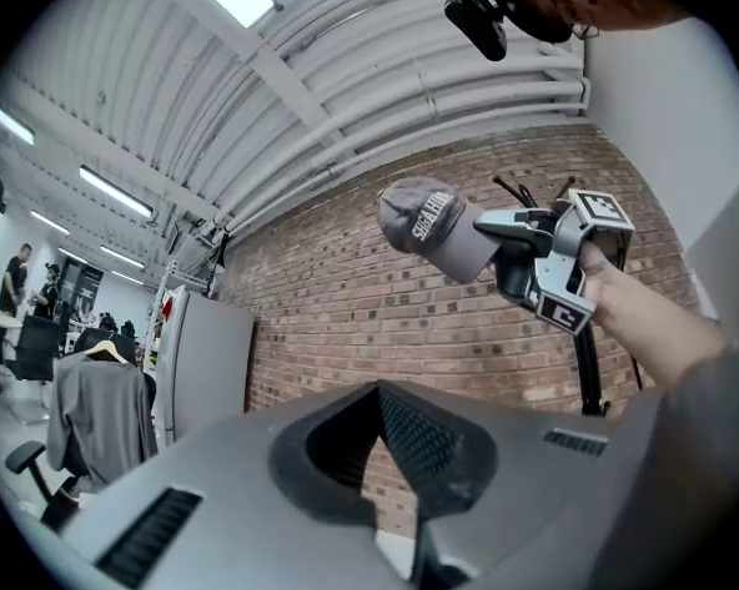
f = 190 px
What depth does the camera see the spot at pixel (221, 275) at? Roughly is fine.
2.28 meters.
how far is the spot at pixel (463, 384) from the spot at pixel (375, 347) in real life
Roughly is fine.
0.42 meters.
Which one's further back, the spot at pixel (318, 301) or the spot at pixel (492, 258)?
The spot at pixel (318, 301).
